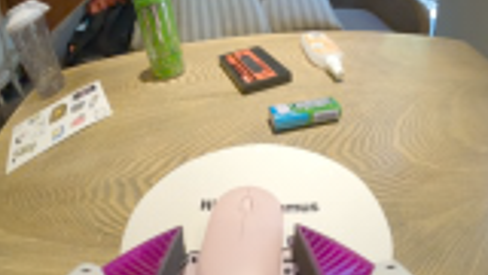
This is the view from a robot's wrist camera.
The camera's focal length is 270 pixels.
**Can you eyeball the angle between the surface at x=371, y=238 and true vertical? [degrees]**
approximately 89 degrees

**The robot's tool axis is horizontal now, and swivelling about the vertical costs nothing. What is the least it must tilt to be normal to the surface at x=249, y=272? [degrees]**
approximately 80 degrees

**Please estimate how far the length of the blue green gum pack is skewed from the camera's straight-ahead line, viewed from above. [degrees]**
approximately 86 degrees

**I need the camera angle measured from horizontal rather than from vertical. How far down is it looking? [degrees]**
approximately 42 degrees

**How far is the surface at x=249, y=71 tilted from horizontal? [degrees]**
approximately 1 degree

